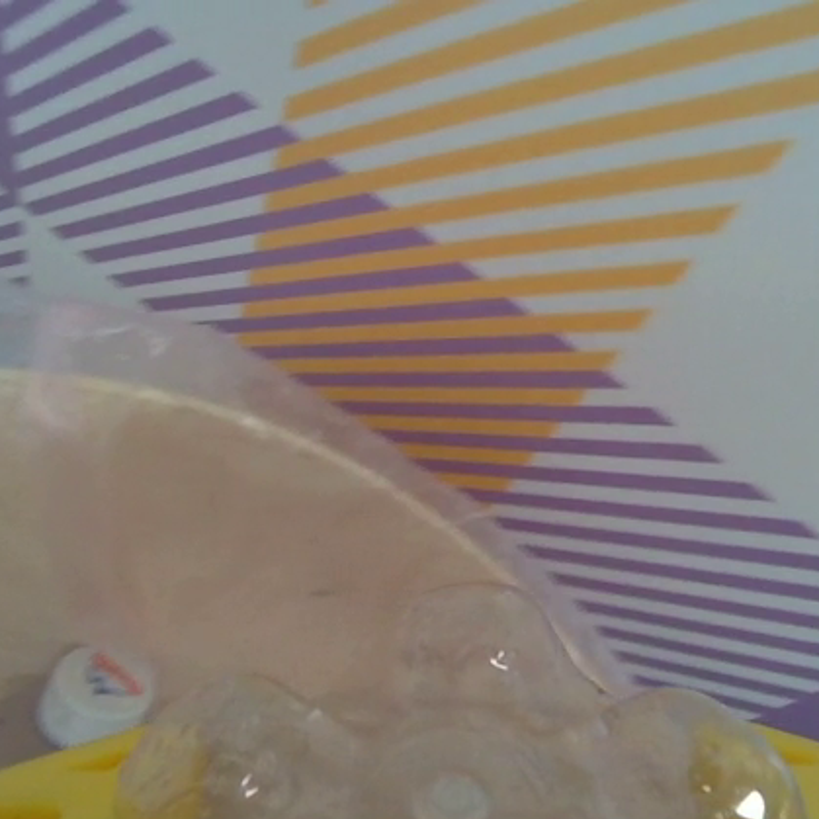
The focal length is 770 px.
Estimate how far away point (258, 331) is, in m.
0.215
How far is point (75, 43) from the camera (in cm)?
18.7
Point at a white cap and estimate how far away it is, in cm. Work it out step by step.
Location: (96, 689)
Edges: (35, 710), (150, 672)
Apparent size = sqrt((150 - 35)**2 + (710 - 672)**2) = 121 px
True size ~ 3.8 cm
Distance from the camera = focal length * true size / apparent size = 770 * 3.8 / 121 = 24.2 cm
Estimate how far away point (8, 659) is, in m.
0.240
